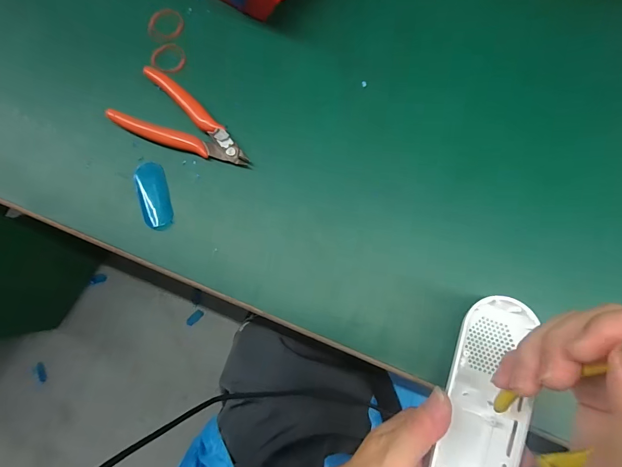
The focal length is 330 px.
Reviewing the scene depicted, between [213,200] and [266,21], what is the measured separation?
173mm

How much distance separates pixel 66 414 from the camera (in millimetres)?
1042

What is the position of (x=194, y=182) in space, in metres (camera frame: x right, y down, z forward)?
(-0.096, -0.042, 0.274)

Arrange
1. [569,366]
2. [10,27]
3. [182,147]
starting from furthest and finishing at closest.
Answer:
[10,27]
[182,147]
[569,366]

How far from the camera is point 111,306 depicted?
103.9cm

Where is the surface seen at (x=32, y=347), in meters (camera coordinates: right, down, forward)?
(-0.844, 0.344, 1.007)

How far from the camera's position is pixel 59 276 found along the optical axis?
3.439 ft

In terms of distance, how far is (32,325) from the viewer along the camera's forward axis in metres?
1.008

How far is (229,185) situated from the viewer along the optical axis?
0.897 feet

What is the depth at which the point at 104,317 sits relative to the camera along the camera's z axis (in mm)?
1040

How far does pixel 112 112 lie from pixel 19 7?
0.171m

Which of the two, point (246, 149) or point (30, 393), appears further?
point (30, 393)

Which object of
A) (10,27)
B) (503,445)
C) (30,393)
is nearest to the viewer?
(503,445)

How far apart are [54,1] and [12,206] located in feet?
0.742

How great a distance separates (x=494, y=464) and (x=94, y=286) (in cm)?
115.2

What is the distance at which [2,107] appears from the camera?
0.292m

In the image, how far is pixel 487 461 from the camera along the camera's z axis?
0.736 feet

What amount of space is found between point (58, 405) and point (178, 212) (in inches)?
45.87

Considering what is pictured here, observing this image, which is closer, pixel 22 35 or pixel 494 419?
pixel 494 419

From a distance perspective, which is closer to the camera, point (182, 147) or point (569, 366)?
point (569, 366)

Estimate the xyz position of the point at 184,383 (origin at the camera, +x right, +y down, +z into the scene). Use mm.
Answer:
(-368, 436, 970)

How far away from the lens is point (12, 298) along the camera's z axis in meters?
0.901

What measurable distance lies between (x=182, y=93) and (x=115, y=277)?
37.71 inches
